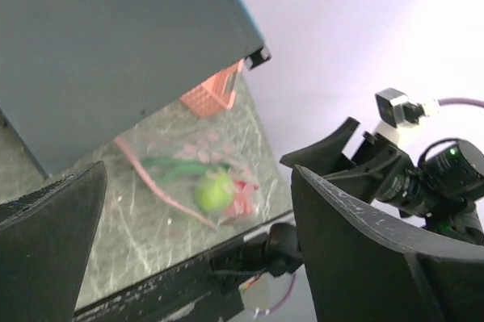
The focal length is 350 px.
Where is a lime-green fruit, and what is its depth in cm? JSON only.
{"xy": [215, 189], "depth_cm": 74.9}
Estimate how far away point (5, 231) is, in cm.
7.7
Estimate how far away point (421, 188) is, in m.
0.440
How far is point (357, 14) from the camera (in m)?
0.822
